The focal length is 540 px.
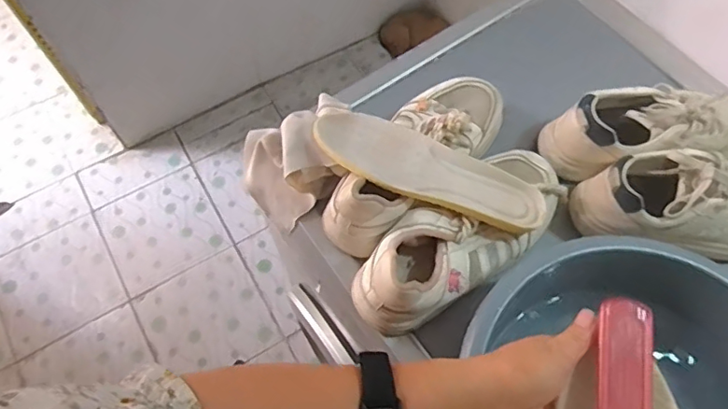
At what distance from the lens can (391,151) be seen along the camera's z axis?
1.831 ft

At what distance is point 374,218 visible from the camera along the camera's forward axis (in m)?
0.53

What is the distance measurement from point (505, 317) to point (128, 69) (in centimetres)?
134.0

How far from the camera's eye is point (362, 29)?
1775 mm

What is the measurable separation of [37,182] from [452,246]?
54.73 inches

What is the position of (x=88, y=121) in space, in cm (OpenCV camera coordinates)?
(-80.2, -24.0, 156.6)

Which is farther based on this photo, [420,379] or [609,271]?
[609,271]

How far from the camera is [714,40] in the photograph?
0.96 meters

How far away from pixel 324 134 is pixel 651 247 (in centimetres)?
32.6

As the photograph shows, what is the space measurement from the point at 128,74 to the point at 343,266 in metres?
1.18

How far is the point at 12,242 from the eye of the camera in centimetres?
144.7

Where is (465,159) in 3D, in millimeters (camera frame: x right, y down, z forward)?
(105, -47, 555)

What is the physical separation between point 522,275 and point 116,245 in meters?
1.25

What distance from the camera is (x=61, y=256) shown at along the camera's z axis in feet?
4.68

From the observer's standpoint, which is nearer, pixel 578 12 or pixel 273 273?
pixel 578 12

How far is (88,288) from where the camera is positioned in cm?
140.3

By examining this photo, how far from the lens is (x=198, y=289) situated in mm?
1412

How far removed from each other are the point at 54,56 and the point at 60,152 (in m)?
0.30

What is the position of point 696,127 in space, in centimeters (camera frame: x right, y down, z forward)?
(35.3, -8.2, 57.1)

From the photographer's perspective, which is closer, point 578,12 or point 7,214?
point 578,12

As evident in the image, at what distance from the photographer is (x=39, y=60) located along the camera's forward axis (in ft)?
5.37

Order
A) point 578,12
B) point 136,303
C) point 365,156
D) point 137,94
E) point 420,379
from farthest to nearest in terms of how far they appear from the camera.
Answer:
point 137,94 > point 136,303 > point 578,12 > point 365,156 > point 420,379

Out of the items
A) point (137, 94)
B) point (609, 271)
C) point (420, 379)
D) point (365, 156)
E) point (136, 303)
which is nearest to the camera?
point (420, 379)
